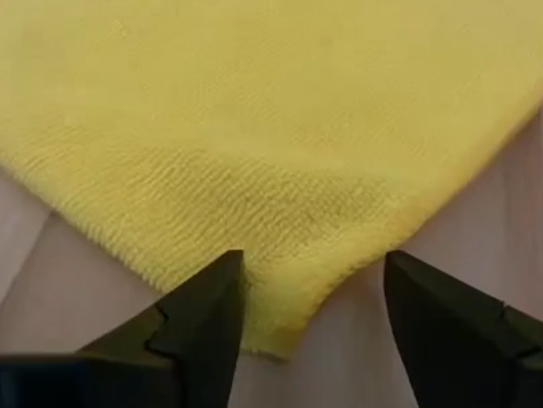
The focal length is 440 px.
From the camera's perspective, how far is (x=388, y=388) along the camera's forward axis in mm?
107

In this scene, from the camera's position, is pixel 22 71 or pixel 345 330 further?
pixel 22 71

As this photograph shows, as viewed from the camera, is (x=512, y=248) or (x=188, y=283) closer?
(x=188, y=283)

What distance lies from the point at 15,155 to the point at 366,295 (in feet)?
0.339

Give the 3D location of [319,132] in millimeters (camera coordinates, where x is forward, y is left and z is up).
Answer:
(129, -14, 21)

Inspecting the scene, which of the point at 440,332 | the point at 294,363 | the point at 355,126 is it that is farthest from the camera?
the point at 355,126

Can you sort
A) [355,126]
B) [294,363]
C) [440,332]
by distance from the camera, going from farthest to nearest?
[355,126], [294,363], [440,332]

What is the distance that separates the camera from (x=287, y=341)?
0.348 feet

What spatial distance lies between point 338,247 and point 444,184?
3.8 centimetres

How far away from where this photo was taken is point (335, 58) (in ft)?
0.466

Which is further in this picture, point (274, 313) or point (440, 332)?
point (274, 313)

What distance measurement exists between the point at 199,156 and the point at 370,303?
0.201ft

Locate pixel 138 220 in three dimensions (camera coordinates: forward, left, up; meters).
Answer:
(0.115, 0.035, -0.004)

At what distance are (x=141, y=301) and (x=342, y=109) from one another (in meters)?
0.080

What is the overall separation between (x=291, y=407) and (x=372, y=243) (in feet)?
0.148

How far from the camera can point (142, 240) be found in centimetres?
11.3

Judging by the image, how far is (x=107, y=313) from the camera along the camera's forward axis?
0.357 feet

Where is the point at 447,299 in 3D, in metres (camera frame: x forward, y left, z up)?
(0.076, -0.031, -0.017)

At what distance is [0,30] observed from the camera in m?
0.139

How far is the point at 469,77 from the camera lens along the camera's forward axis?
0.466 feet

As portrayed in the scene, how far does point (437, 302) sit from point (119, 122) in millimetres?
98

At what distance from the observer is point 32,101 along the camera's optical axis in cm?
12.8

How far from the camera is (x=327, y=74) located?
0.456ft
